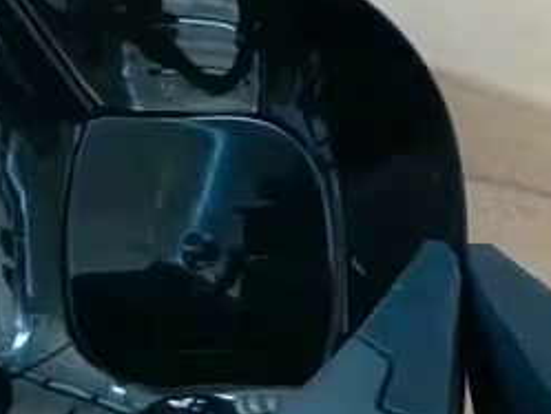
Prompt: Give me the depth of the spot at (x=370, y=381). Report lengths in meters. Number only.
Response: 0.066

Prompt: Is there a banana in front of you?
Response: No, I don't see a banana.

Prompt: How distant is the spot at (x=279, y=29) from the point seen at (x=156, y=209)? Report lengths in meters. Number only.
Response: 0.038

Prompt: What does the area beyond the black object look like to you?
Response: It is a plain, pale beige or tan surface.

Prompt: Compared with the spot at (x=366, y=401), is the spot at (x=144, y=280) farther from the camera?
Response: yes

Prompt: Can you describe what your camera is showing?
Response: I see a close-up of a glossy black object with a rounded-square recessed section and shiny reflections, with dark gripper fingers at the lower right and a pale tan area beyond.

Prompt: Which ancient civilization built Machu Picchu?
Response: The Inca

